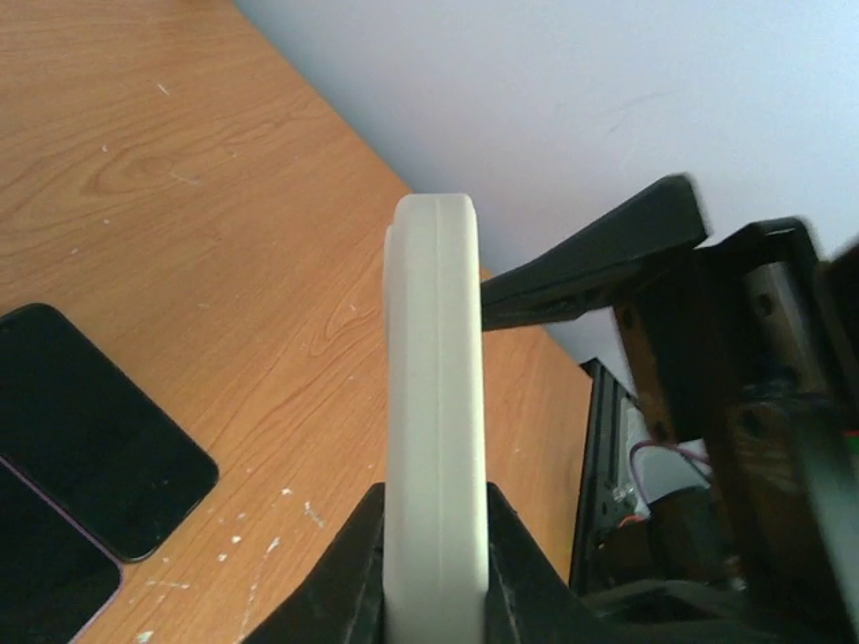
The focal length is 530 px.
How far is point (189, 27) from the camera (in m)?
0.539
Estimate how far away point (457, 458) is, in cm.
6.1
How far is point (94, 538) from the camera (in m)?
0.260
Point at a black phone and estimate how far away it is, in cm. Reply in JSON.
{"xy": [85, 435], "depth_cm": 27.7}
